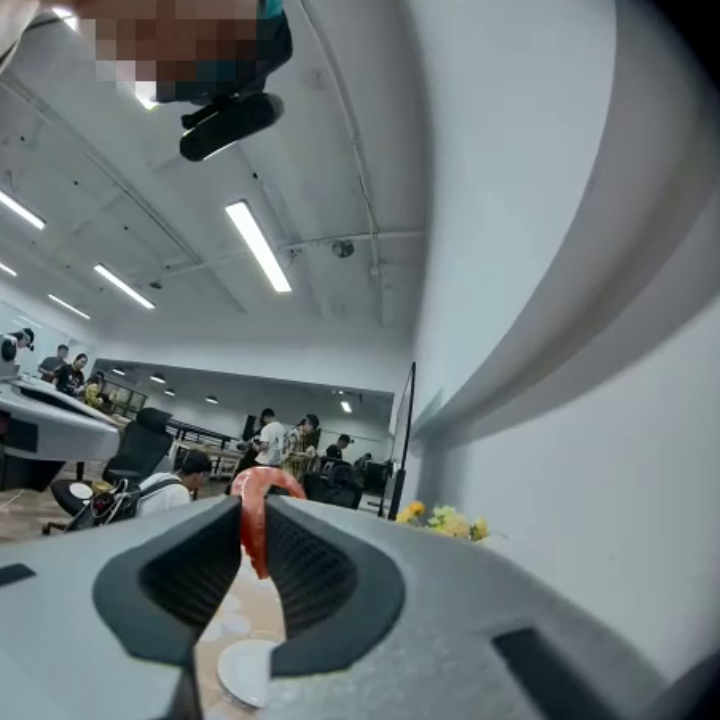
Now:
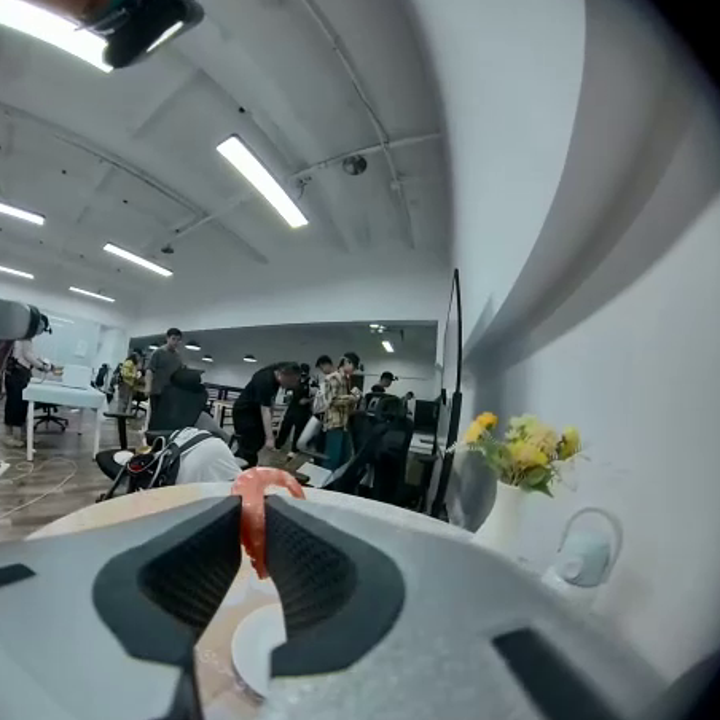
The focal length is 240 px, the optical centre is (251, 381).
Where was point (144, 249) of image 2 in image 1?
[131, 276]
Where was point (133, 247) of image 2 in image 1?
[121, 273]
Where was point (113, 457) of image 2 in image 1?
[69, 488]
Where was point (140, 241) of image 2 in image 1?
[130, 268]
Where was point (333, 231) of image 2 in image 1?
[312, 301]
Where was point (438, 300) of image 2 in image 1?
[398, 375]
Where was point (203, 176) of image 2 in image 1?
[205, 225]
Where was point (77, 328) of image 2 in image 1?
[44, 335]
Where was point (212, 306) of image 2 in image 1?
[186, 346]
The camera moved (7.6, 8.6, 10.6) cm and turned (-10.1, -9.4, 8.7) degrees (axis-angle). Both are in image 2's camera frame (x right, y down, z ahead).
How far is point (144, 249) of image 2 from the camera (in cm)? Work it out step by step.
Same point in image 1: (131, 276)
Lens distortion: too large to triangulate
Depth: about 441.5 cm
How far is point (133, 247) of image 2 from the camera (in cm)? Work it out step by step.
Same point in image 1: (121, 273)
Lens distortion: too large to triangulate
Depth: about 437.7 cm
